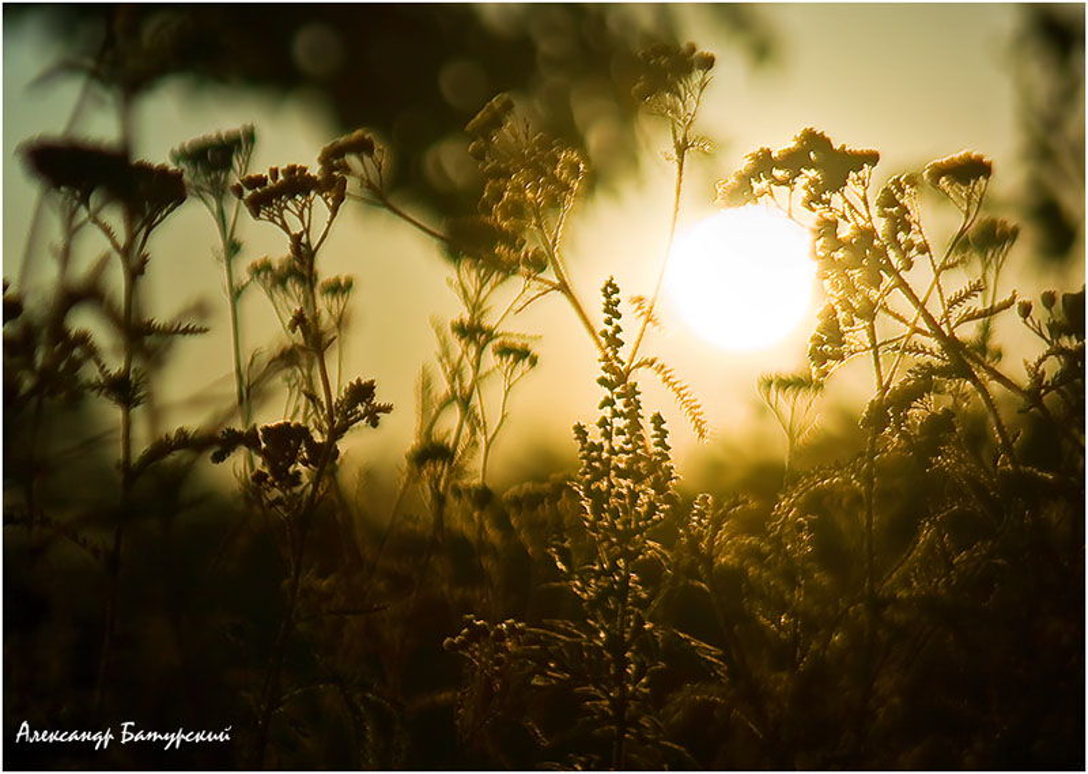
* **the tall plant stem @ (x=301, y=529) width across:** 0.004 m
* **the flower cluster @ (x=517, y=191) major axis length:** 0.088 m
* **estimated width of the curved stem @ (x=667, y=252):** 0.003 m
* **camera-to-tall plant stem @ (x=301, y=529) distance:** 0.719 m
